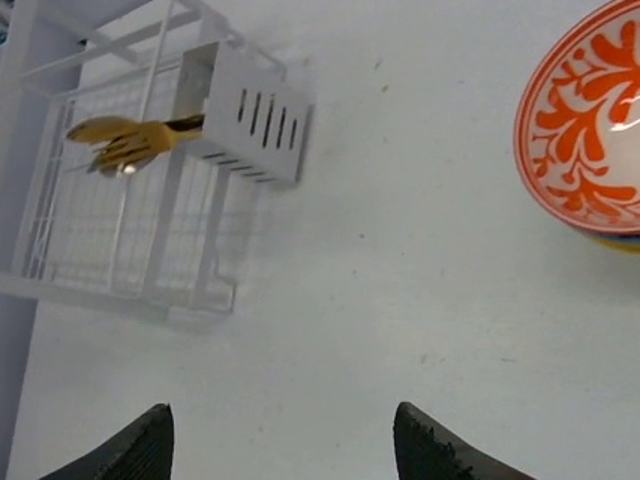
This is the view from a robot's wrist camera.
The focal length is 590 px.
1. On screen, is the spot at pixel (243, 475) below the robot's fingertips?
Yes.
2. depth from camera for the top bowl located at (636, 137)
It's 294 millimetres away.
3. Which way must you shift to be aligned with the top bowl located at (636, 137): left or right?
The top bowl located at (636, 137)? right.
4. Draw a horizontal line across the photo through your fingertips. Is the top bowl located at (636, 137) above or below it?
In the photo, the top bowl located at (636, 137) is above the fingertips.
